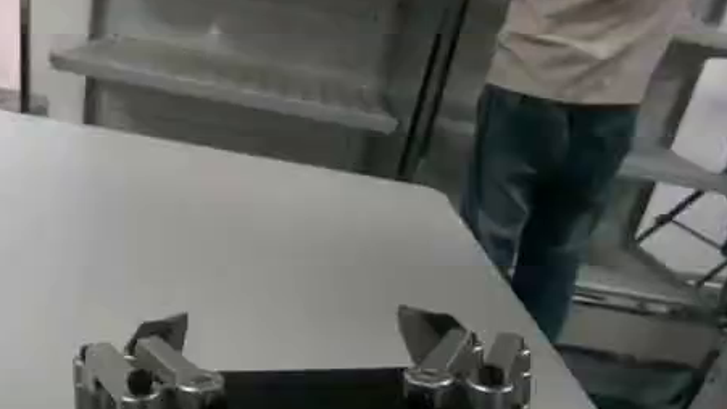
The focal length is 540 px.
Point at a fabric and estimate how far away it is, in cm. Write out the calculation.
Position in the image: (553, 147)
Opposite edges: (463, 200), (595, 222)
Size in pixels = sqrt((595 - 463)^2 + (222 - 200)^2) = 134 px
Real size ≈ 30.0 cm
Depth = focal length * real size / size in pixels = 540 * 30.0 / 134 = 120.9 cm
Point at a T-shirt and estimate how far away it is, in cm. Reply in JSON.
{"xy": [598, 4], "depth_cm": 101.4}
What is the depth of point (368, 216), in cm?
59.4
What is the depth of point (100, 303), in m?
0.365
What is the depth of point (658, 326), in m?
1.474
